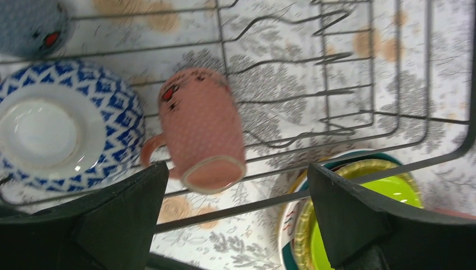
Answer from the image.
To get my fingers lined up with the mug at 200,120, which way and how far do I move sideways?
A. 24mm to the left B. 24mm to the right
A
Would moving the gripper 50mm in its pointing direction leave it still before the mug at 200,120?
A. Yes B. No
B
